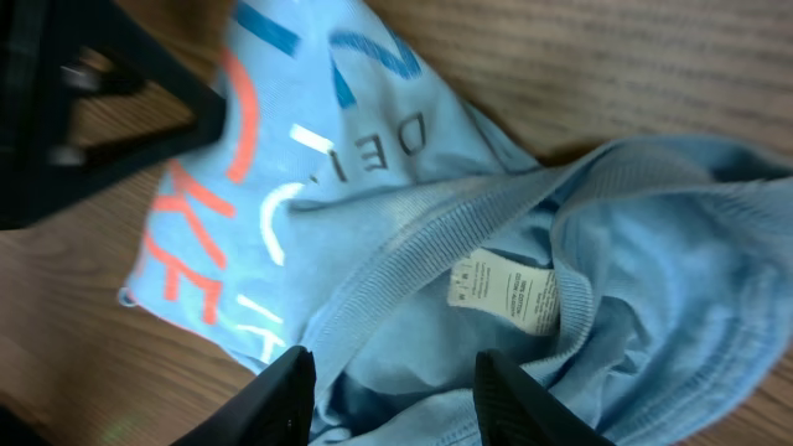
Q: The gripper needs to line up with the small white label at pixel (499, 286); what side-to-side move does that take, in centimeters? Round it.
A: Looks like 4 cm right.
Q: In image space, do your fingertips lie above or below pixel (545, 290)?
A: In the picture, the fingertips are below pixel (545, 290).
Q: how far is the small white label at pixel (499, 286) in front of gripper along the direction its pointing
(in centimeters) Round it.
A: 6 cm.
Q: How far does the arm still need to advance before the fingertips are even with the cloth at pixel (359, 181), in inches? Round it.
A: Looks like 3 in.
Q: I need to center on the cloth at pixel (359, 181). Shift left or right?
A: From what I can see, left.
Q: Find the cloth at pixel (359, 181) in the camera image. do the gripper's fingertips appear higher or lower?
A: In the camera image, the gripper's fingertips appear lower than the cloth at pixel (359, 181).
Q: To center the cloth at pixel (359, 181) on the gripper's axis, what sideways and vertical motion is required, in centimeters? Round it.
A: Move the gripper 1 cm left and 2 cm up.
